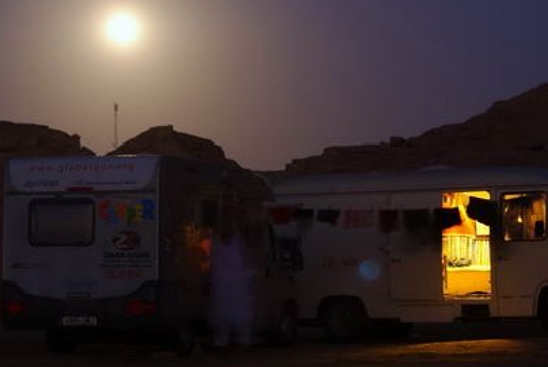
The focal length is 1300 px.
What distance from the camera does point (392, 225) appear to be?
21.0m

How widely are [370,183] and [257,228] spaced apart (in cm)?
260

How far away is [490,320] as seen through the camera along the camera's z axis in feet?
67.4

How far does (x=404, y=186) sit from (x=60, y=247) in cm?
629

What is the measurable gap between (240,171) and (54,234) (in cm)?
337

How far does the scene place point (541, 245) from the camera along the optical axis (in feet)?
66.0

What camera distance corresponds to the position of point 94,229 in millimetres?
17103

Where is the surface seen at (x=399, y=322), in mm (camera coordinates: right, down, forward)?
(2097, 2334, 21795)

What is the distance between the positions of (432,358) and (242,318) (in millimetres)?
3314

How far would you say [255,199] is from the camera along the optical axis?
19907 mm

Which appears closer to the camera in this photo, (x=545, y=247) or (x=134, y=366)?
(x=134, y=366)

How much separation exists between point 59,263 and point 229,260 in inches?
102

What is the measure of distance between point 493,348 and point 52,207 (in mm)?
6287

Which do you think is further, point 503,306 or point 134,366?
point 503,306

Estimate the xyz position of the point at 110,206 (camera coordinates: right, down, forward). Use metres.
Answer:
(-2.15, 0.30, 17.05)

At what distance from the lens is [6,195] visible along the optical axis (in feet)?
57.2

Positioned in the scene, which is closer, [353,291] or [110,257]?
[110,257]

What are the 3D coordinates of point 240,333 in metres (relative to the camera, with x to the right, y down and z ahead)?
(-0.49, 2.22, 19.15)

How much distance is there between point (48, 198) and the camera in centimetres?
1738

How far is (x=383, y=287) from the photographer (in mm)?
21128

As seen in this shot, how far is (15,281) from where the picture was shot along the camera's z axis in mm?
17452
